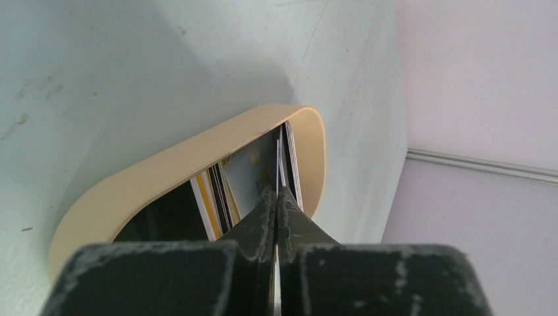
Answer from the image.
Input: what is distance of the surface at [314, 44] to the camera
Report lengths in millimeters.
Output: 280
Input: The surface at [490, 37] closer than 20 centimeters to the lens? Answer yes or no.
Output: no
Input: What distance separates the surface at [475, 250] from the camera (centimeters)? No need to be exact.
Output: 74
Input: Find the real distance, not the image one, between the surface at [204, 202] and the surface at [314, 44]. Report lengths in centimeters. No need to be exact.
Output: 19
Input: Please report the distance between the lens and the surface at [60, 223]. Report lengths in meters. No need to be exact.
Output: 0.12
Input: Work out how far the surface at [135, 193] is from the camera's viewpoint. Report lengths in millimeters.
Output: 113
